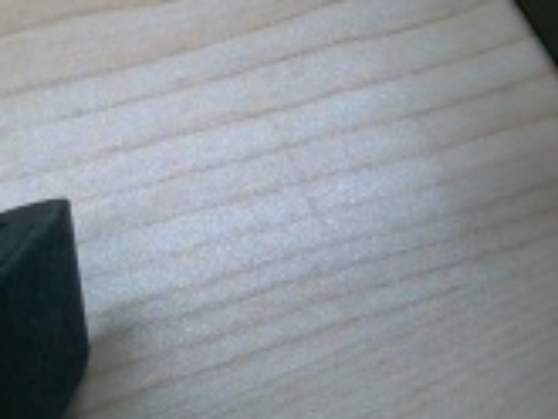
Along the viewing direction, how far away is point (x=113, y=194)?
Approximately 11.4 centimetres.
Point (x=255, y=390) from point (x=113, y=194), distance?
Approximately 3.8 centimetres.
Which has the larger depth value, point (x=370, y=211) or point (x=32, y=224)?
Point (x=370, y=211).
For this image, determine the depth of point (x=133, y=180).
Approximately 11.5 centimetres.
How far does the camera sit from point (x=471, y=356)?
Approximately 9.9 centimetres.
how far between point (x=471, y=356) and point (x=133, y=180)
Approximately 5.7 centimetres.
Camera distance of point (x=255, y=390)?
Approximately 9.8 centimetres.
